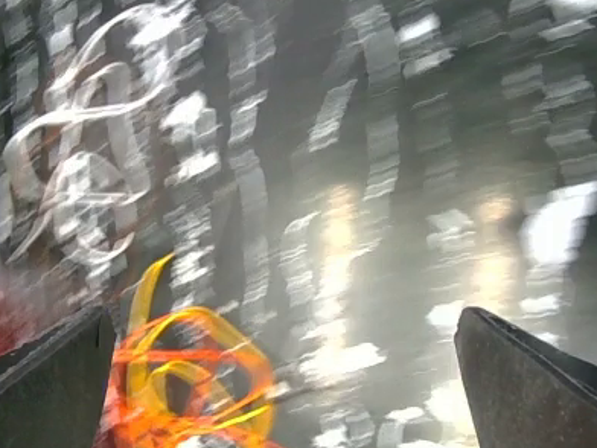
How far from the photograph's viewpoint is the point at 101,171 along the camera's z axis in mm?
366

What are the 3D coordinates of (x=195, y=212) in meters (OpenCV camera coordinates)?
(-0.053, -0.006, 0.310)

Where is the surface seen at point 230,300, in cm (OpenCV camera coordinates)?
(-3.4, 3.9, 29.9)

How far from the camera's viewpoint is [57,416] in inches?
4.35

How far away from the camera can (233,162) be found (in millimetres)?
286

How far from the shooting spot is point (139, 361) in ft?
1.188

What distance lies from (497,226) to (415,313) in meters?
0.048

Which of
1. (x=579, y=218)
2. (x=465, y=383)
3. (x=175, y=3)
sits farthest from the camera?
(x=175, y=3)

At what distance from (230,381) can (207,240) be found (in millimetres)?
74

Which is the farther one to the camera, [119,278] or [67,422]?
[119,278]

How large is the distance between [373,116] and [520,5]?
6.5 centimetres

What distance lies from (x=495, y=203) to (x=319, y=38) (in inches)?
3.93

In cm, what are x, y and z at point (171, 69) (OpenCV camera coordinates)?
(-6.6, -8.0, 31.1)

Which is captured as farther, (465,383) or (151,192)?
(151,192)

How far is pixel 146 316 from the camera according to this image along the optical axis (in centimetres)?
35.0

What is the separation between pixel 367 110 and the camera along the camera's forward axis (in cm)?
23.4

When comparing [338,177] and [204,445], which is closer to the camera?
[338,177]

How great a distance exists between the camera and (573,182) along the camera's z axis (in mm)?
186

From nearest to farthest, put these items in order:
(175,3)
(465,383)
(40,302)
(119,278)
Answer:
(465,383)
(175,3)
(119,278)
(40,302)

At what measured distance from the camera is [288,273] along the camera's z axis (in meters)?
0.271

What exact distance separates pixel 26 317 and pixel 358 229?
0.332 meters

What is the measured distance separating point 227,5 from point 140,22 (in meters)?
0.070

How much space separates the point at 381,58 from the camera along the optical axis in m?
0.227
